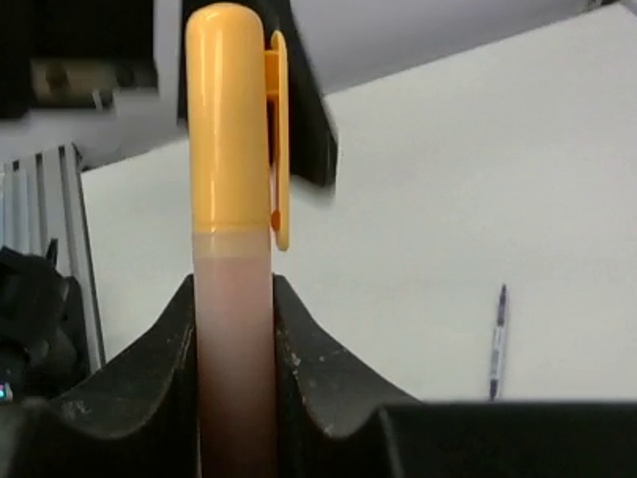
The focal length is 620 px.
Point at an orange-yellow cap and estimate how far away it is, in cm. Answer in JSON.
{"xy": [235, 76], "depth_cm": 10.3}
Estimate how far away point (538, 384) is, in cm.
48.7
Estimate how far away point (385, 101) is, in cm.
72.5
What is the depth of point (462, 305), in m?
0.541
